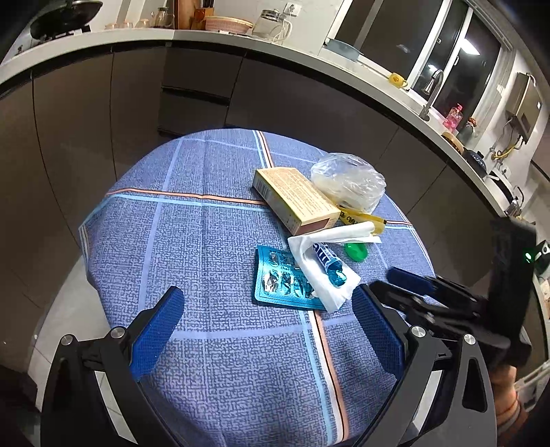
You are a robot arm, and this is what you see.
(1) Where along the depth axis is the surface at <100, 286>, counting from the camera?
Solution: roughly 14.0 centimetres
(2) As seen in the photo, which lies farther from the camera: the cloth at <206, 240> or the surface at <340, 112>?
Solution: the surface at <340, 112>
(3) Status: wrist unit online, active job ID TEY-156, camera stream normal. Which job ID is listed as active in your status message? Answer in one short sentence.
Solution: The active job ID is TEY-156.
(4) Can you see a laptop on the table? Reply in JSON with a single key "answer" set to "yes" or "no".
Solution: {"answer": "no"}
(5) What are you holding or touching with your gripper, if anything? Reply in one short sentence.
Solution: My gripper is open and doesn't appear to be holding anything.
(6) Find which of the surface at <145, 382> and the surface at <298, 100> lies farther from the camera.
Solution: the surface at <298, 100>
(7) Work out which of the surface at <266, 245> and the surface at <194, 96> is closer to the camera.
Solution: the surface at <266, 245>
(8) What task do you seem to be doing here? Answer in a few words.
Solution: Picking up or tidying tabletop items
